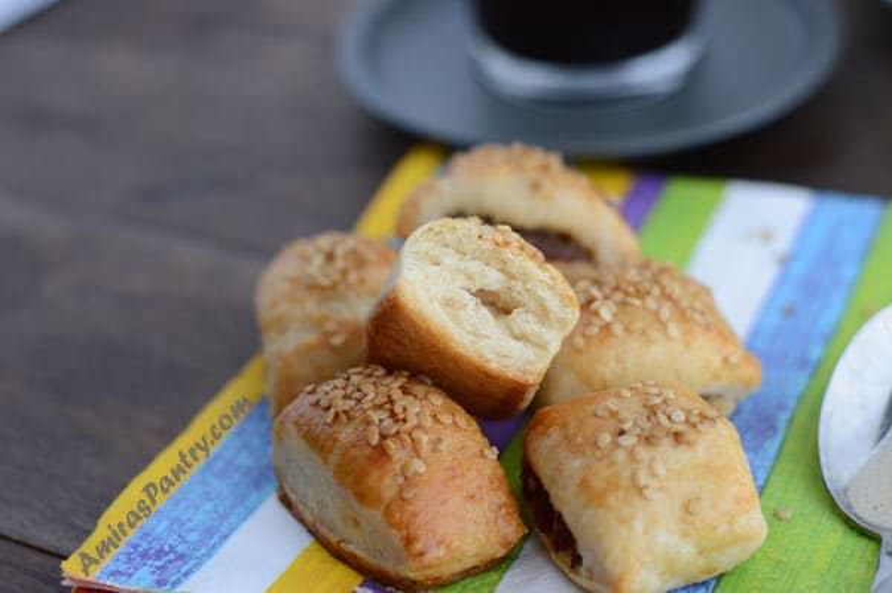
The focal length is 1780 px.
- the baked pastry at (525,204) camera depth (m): 0.42
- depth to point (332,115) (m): 0.56
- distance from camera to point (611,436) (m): 0.36
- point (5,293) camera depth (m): 0.47
